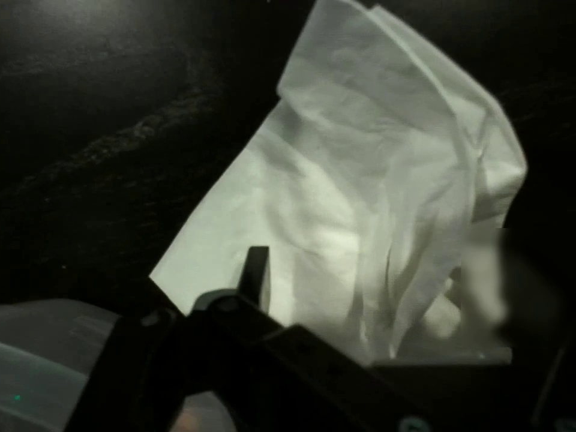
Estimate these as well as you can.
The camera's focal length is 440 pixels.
Let me know the depth of the paper towel at pixel (357, 179). Use centimeters. Just the number. Answer: 16.6
Has the spot at pixel (384, 192) got more than 40 cm of space between it and the camera? Yes or no? Answer: No
What distance is there between the spot at pixel (77, 71) and the paper towel at pixel (357, 179)? Use centimeters. Just the number. Answer: 11.6
which one closer to camera, the spot at pixel (437, 177) or the spot at pixel (407, 23)? Answer: spot at pixel (437, 177)
Please determine how far apart the spot at pixel (324, 383) and the spot at pixel (144, 45) are. Use centimeters. Just the number. Answer: 14.5
Quick one: depth of the spot at pixel (440, 339)? Use centimeters. Just the number. Answer: 16.8
Judging from the image, how far is the spot at pixel (384, 192) from the spot at pixel (437, 177)? Use centimeters. Just the number. Answer: 2.9
